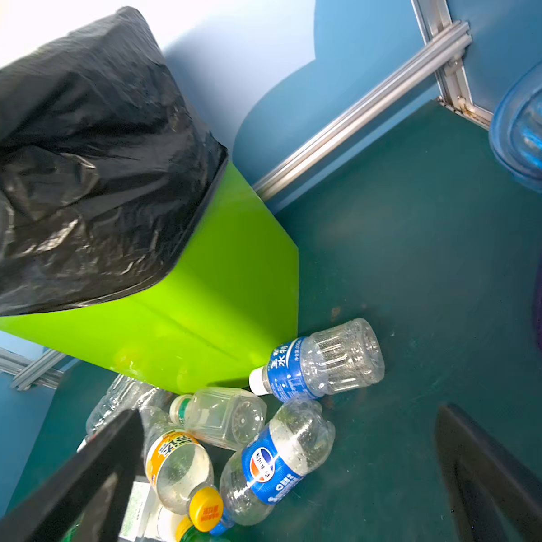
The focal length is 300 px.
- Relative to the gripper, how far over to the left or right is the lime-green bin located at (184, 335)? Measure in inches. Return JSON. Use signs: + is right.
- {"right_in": -4.0}
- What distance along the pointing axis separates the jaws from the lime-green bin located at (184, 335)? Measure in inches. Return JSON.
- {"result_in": 7.8}
